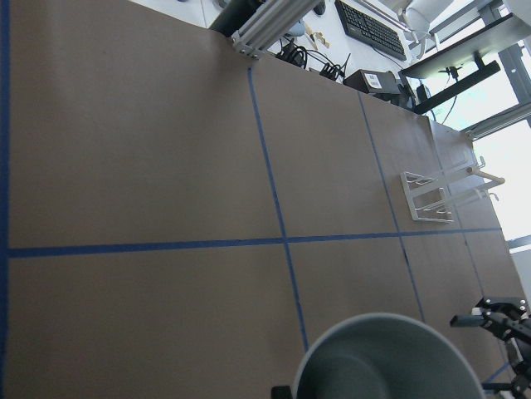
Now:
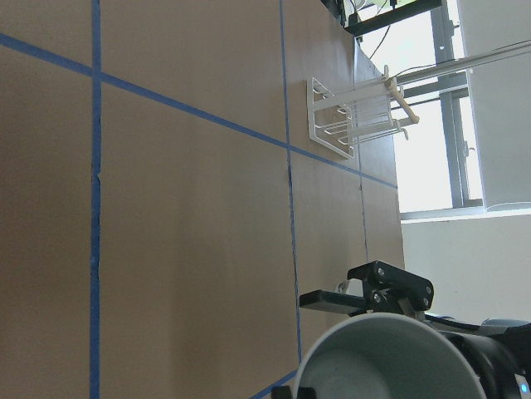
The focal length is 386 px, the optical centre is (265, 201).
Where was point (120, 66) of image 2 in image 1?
[294, 228]
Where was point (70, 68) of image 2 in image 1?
[274, 242]
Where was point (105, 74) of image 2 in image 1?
[289, 237]
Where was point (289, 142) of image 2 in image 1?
[399, 230]
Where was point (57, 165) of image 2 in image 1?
[281, 302]
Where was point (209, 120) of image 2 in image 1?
[345, 239]
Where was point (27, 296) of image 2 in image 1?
[286, 382]
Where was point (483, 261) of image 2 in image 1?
out of view
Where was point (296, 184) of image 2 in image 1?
[412, 261]
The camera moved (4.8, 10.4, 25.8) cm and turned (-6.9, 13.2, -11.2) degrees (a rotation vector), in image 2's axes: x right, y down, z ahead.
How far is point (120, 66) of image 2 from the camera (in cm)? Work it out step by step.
Match in image 1: (294, 228)
Lens distortion: small
With the camera's turn undone = (294, 228) rotated by (6.9, -13.2, 11.2) degrees = (204, 178)
Shift in y = 178 - 66 = 112 px
Pixels from centre = 178 - 201 = -23 px
Depth = (focal length * move down - pixels from centre * move ahead) / shift = (386 * 10.4 - (-23) * 25.8) / 112 = (4014.4 - (-593.4)) / 112 = 4607.8 / 112 = 41.1 cm
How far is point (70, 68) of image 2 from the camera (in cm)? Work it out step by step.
Match in image 1: (274, 242)
Lens distortion: small
With the camera's turn undone = (274, 242) rotated by (6.9, -13.2, 11.2) degrees = (181, 188)
Shift in y = 188 - 68 = 120 px
Pixels from centre = 188 - 201 = -13 px
Depth = (focal length * move down - pixels from centre * move ahead) / shift = (386 * 10.4 - (-13) * 25.8) / 120 = (4014.4 - (-335.4)) / 120 = 4349.8 / 120 = 36.2 cm
